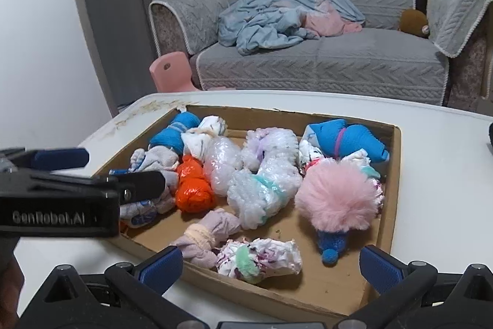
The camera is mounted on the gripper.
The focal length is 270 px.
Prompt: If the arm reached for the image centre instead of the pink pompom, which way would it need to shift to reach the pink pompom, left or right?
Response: Right

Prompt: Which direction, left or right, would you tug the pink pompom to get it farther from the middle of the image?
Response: Right

